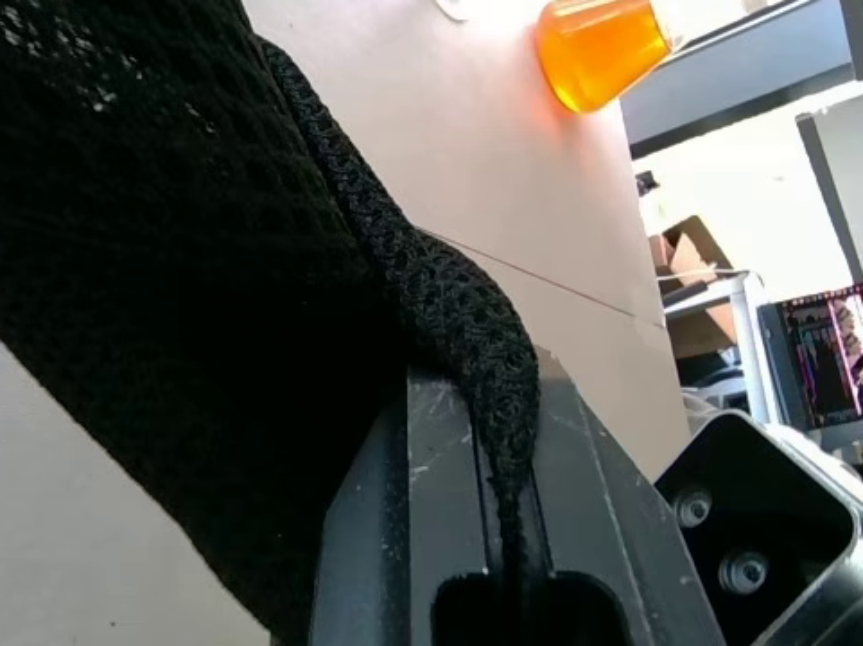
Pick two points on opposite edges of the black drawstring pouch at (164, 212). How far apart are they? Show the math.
Actual span ~ 5.1 cm
Opposite edges: (1, 336), (317, 97)
Span in pixels = sqrt((317 - 1)**2 + (336 - 97)**2) = 396 px
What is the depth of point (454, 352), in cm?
7.7
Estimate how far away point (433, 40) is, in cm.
43.8
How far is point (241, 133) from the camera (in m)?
0.071
